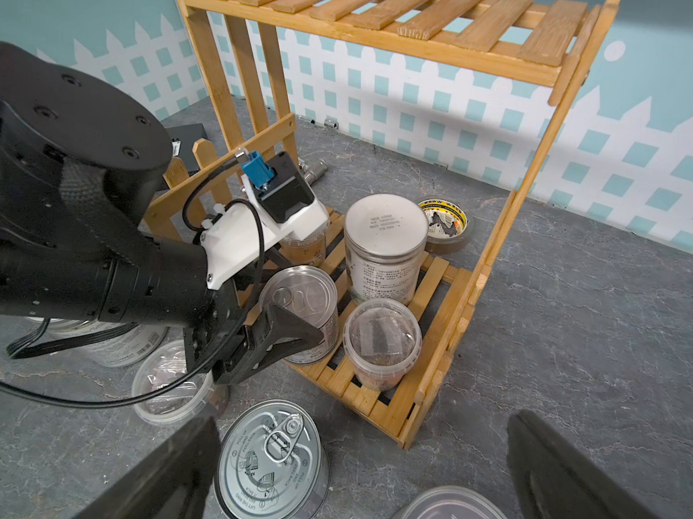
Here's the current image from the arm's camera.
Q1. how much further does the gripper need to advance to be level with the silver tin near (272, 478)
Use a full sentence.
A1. In the pointing direction, the distance still to close between the jaws and the silver tin near (272, 478) is 6.6 cm.

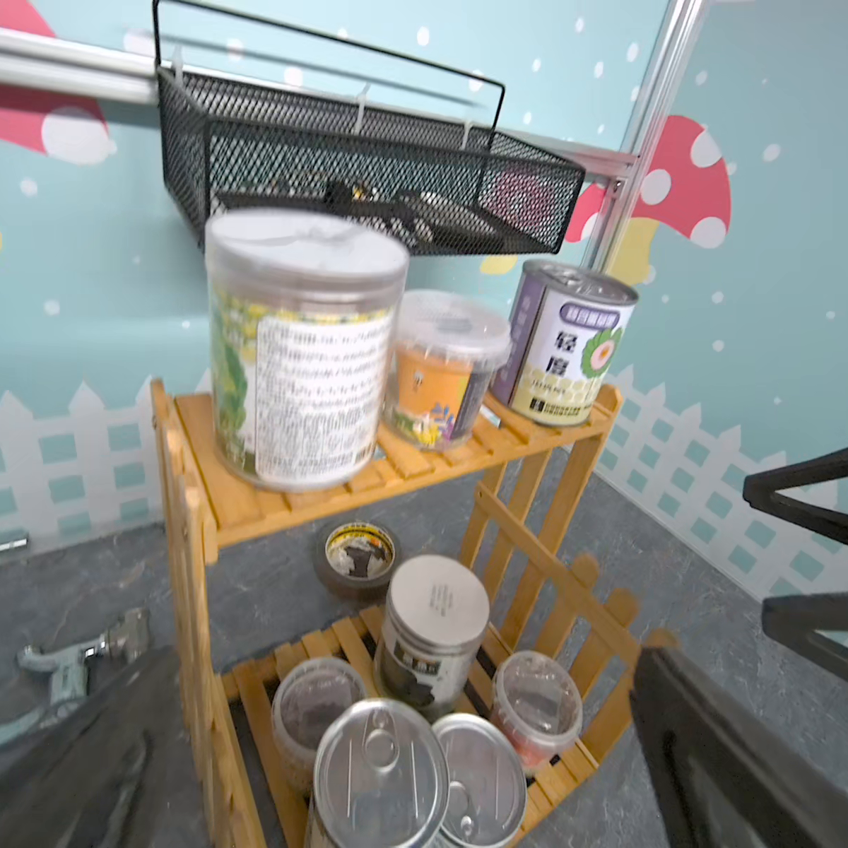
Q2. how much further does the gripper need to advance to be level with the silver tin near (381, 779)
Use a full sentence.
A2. In the pointing direction, the distance still to close between the jaws and the silver tin near (381, 779) is 8.2 cm.

